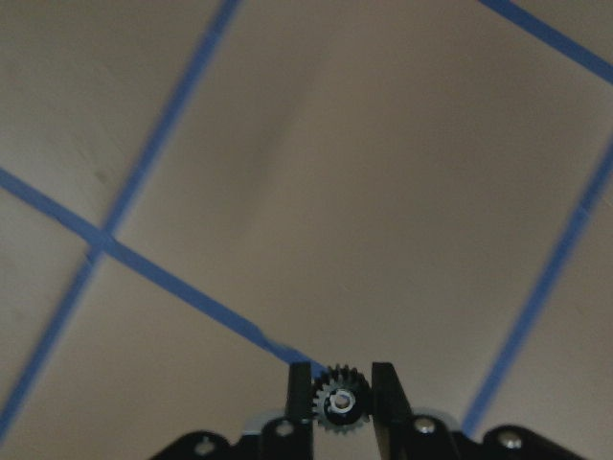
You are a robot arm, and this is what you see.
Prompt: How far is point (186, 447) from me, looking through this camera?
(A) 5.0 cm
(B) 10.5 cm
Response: (B) 10.5 cm

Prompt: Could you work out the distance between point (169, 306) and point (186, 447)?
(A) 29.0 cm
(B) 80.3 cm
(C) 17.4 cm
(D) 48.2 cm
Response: (C) 17.4 cm

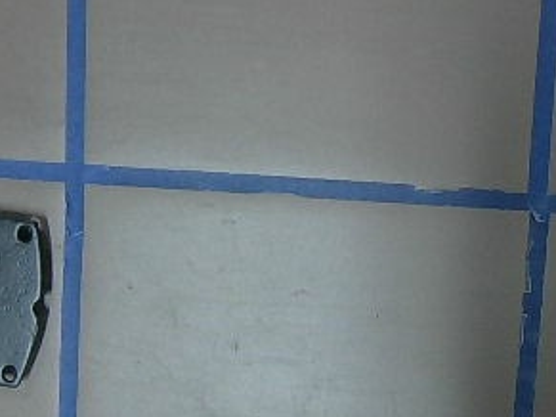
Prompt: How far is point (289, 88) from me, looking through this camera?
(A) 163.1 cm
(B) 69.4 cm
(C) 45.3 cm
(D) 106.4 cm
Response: (C) 45.3 cm

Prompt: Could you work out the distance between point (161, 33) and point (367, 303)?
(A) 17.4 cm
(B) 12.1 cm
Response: (A) 17.4 cm

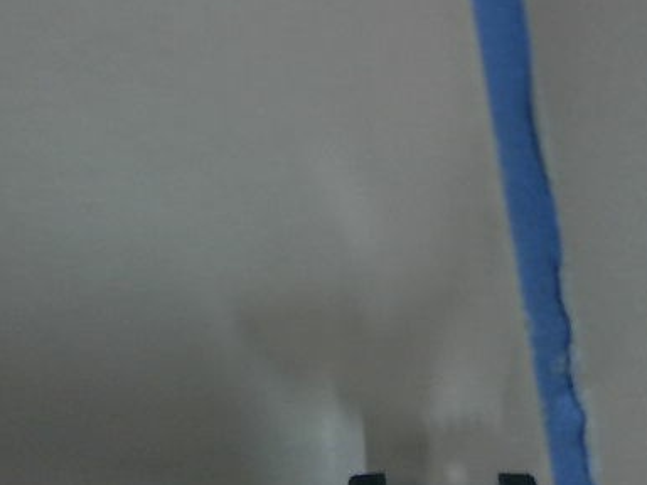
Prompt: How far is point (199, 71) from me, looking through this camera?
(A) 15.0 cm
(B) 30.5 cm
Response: (A) 15.0 cm

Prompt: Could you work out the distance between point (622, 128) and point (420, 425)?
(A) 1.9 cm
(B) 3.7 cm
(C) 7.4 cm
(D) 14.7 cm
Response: (C) 7.4 cm

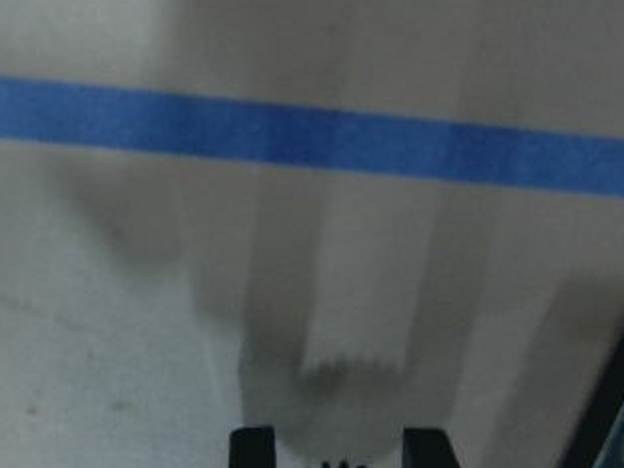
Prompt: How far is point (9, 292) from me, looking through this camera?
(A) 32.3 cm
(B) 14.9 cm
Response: (B) 14.9 cm

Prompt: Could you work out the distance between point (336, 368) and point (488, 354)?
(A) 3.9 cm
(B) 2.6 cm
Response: (B) 2.6 cm

